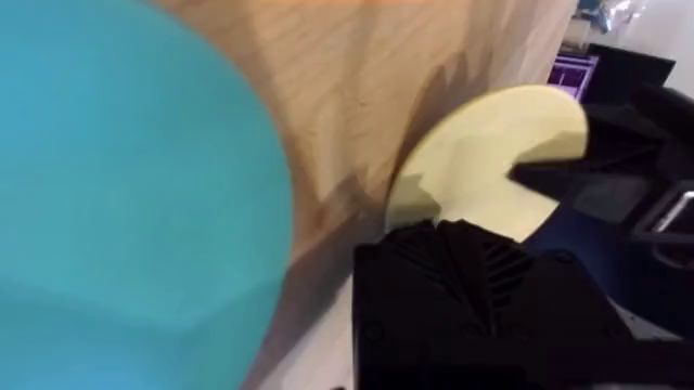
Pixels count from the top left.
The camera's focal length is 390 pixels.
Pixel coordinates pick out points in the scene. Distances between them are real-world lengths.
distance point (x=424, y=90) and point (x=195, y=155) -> That's roughly 12.7 centimeters.
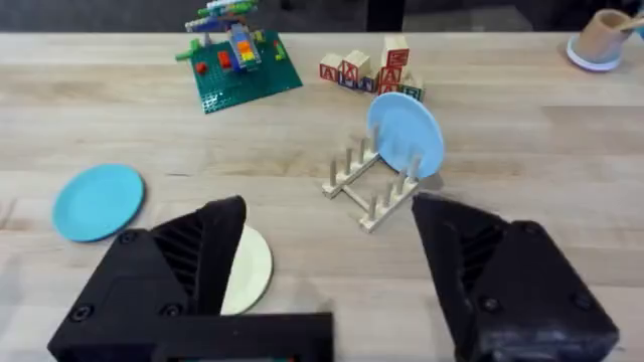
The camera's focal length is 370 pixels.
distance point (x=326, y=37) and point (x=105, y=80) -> That's roughly 38.4 centimeters.
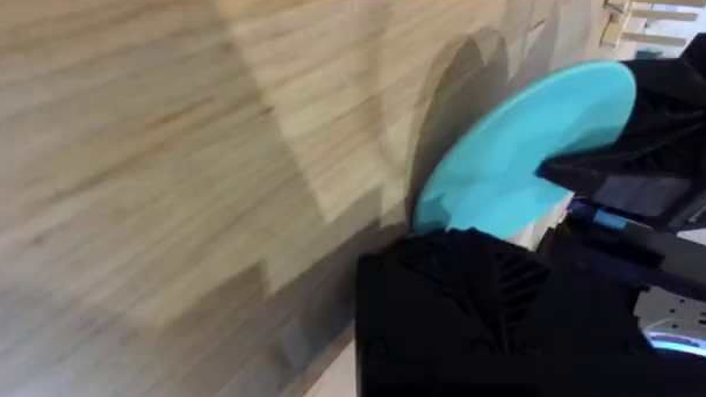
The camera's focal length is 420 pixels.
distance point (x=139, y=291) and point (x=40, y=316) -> That's roughly 1.7 centimeters.
